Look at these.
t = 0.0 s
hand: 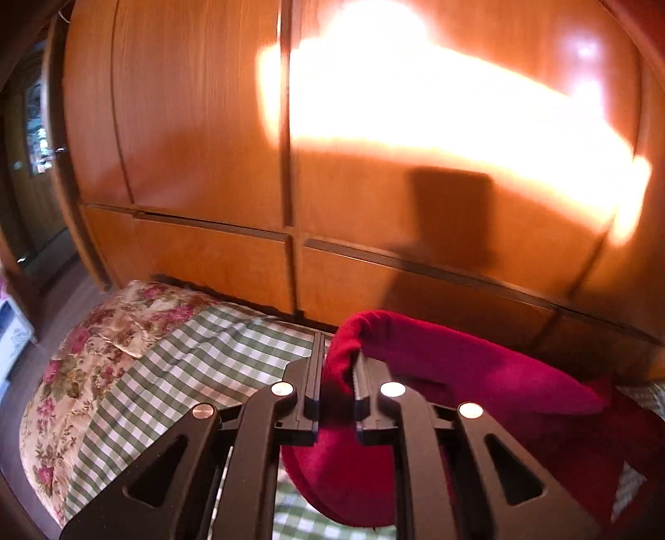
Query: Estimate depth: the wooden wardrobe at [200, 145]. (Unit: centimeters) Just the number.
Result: 29.6
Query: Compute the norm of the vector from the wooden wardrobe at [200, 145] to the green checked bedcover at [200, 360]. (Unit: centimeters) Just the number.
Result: 29.9
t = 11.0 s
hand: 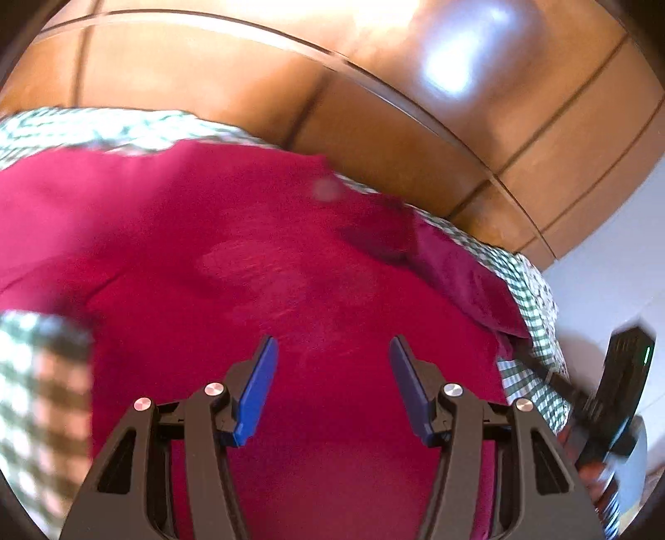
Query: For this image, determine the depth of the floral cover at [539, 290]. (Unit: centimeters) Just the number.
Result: 63.3
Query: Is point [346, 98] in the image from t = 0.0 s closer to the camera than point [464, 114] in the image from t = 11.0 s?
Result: yes
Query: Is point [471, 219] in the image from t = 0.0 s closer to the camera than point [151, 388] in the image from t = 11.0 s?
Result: no
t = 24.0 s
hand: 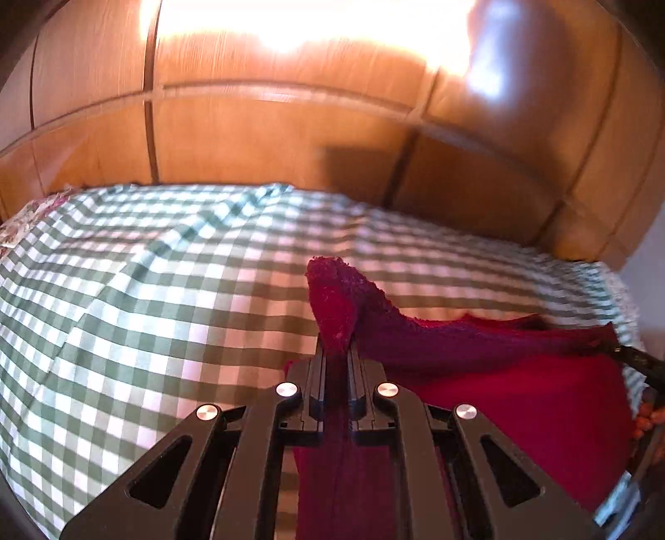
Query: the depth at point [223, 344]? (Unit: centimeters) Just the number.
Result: 16.8
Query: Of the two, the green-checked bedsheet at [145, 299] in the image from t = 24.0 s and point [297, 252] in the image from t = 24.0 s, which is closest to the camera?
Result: green-checked bedsheet at [145, 299] in the image from t = 24.0 s
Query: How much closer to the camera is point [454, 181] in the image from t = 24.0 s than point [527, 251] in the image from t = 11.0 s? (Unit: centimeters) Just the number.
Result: 34.0
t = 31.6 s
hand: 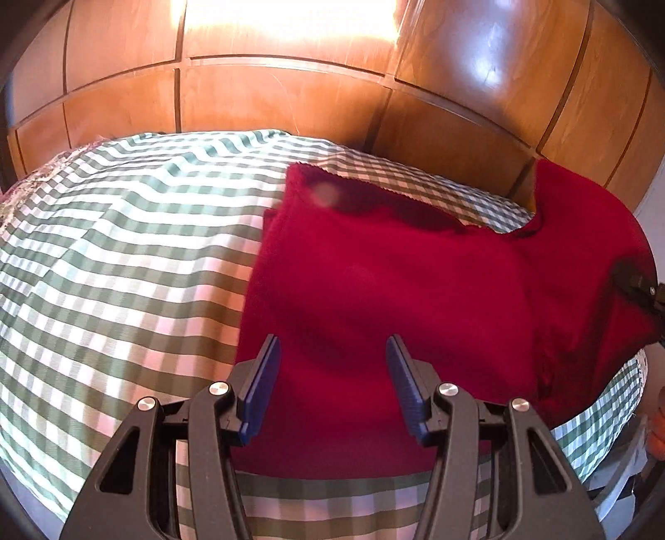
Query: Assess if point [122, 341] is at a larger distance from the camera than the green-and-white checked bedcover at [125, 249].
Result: no
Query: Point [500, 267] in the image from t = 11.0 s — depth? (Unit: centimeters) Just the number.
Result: 51.7
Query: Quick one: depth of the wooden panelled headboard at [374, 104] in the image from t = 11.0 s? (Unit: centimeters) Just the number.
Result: 31.7
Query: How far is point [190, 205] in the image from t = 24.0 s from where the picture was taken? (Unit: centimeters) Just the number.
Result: 27.1
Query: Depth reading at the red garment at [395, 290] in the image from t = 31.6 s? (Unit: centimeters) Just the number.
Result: 17.2
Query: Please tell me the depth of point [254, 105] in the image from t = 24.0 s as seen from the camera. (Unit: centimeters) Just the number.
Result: 27.2
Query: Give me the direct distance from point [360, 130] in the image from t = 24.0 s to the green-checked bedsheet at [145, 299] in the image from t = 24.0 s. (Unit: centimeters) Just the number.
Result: 32.1
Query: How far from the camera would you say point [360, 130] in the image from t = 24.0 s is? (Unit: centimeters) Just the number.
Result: 30.5
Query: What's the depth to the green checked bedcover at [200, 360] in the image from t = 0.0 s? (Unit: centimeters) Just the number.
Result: 29.7
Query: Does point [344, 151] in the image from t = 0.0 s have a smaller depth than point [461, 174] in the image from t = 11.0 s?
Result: yes
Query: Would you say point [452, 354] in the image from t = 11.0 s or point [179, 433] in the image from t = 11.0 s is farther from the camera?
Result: point [452, 354] in the image from t = 11.0 s
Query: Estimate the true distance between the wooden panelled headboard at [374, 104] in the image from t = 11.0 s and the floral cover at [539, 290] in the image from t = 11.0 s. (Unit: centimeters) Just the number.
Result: 76.0
